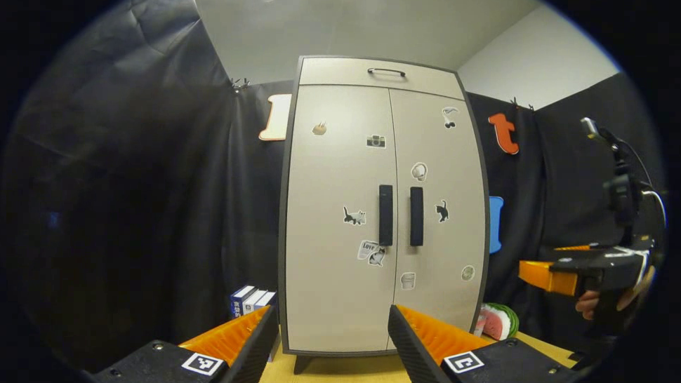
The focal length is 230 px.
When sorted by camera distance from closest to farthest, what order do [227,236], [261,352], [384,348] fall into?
1. [261,352]
2. [384,348]
3. [227,236]

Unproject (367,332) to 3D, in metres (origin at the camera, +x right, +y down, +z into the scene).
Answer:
(0.069, 0.379, 0.435)

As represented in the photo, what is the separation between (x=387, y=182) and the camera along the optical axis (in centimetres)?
50.8

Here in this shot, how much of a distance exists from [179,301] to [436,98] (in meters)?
1.154

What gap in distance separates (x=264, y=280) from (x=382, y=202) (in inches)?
28.97

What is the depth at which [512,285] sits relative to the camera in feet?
2.613

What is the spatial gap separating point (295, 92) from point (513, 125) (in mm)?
1163

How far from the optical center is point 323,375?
0.419 m

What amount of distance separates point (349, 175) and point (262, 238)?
61.8 centimetres

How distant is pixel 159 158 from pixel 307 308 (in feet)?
2.215

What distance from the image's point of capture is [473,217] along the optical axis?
1.613 feet

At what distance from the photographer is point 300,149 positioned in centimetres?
51.8

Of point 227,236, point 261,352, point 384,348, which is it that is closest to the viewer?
point 261,352

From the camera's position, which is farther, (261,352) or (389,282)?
(389,282)

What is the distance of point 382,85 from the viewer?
1.878 feet

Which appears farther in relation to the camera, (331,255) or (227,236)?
(227,236)

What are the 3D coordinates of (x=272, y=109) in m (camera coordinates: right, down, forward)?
(-0.333, -0.473, 1.026)

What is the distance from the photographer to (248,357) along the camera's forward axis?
73mm

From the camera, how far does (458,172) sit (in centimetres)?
51.6

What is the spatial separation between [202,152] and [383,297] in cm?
90.0

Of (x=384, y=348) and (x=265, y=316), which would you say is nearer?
(x=265, y=316)

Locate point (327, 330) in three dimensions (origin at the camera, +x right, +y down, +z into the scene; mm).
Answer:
(-28, 369, 434)

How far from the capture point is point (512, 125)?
933mm
